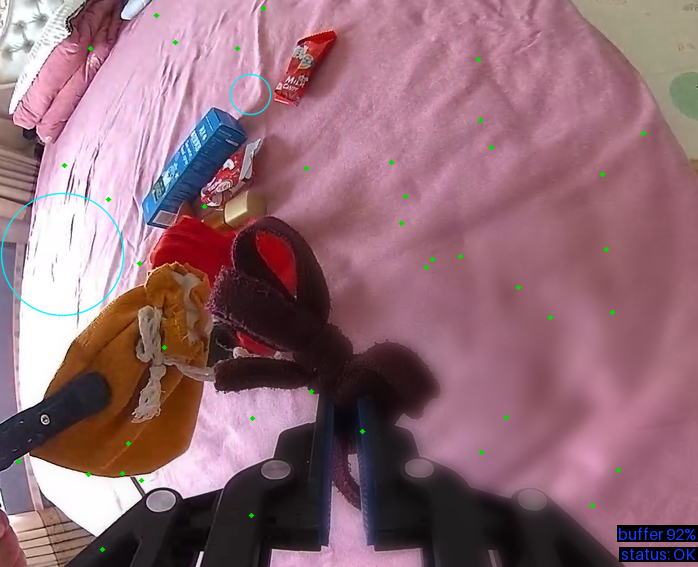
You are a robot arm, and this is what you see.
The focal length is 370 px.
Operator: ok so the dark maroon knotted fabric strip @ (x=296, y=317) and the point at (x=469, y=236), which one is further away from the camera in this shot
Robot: The point at (x=469, y=236).
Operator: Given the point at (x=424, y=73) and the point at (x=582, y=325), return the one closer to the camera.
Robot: The point at (x=582, y=325).
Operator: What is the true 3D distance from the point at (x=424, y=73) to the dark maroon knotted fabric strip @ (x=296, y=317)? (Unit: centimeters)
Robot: Roughly 29.7 cm.
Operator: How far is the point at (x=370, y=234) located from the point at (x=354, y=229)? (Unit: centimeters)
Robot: Roughly 1.8 cm.
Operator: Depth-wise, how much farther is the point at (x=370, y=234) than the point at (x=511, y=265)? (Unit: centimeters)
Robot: Roughly 6.2 cm.
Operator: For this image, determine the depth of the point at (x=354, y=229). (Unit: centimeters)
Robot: Roughly 31.7 cm.
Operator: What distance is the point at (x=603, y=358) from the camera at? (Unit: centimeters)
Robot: Roughly 20.1 cm.
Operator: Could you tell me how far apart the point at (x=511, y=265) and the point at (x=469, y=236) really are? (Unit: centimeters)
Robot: Roughly 3.8 cm.
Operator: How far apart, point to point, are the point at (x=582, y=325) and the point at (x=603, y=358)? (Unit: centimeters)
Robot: Roughly 2.7 cm.
